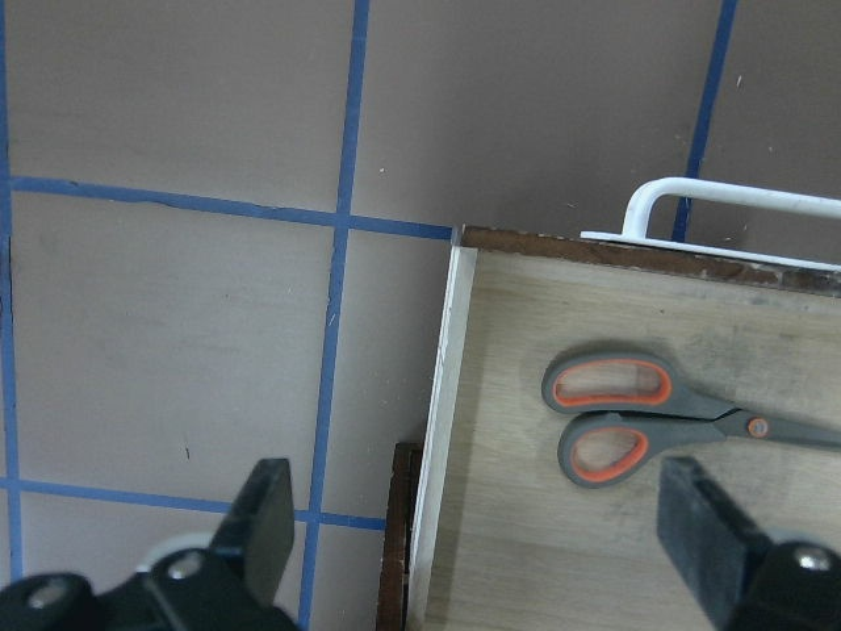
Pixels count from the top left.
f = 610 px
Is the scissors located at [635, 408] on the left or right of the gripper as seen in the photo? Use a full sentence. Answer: Aligning the TCP with the scissors located at [635, 408] requires a shift to the right.
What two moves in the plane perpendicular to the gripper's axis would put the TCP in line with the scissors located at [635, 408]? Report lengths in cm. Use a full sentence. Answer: The in-plane displacement from the gripper axis to the scissors located at [635, 408] amounts to 9.6 centimeters right and 4.8 centimeters down.
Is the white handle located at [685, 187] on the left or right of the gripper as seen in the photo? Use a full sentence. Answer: Aligning the TCP with the white handle located at [685, 187] requires a shift to the right.
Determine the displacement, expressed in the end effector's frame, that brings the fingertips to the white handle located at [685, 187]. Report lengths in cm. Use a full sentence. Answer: The TCP reaches the white handle located at [685, 187] after a tool-frame translation of 10.4 centimeters right, 7.0 centimeters up and 14.7 centimeters forward.
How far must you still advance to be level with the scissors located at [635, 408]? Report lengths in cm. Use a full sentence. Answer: Ignoring sideways offset, the scissors located at [635, 408] is ahead of the fingertips along the gripper's pointing direction by 17.1 centimeters.
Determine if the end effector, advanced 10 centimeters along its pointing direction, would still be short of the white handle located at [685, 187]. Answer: yep
